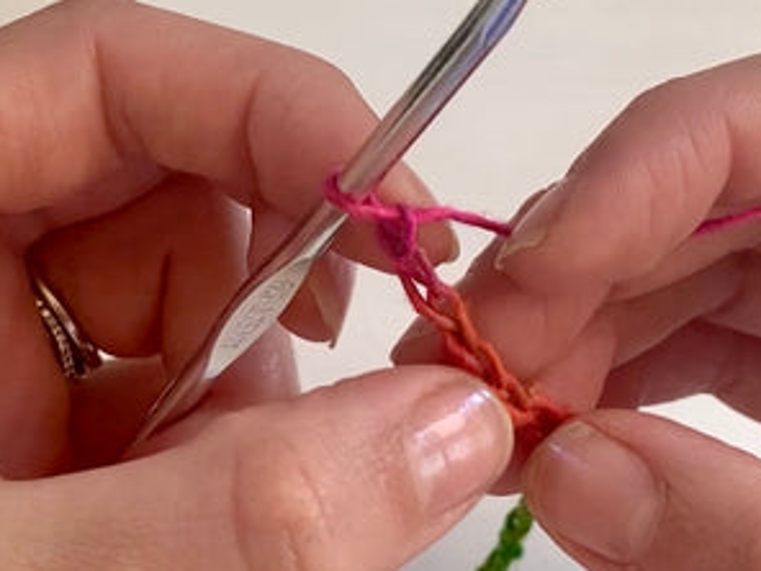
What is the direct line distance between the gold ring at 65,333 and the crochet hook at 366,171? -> That's roughly 7.7 cm.
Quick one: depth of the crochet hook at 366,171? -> Estimated at 23.5 cm.
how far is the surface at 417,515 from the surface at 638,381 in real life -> Best guess: 9.7 cm.
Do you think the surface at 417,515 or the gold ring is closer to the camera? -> Looks like the surface at 417,515.
